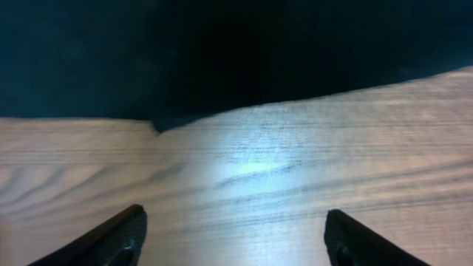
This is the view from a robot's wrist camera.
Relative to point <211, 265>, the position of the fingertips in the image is higher.
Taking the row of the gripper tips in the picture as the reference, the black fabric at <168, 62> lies above it.
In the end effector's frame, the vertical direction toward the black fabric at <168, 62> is up.
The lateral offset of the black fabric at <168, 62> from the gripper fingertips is 3.3 cm to the left.
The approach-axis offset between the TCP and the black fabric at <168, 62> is 5.0 cm.
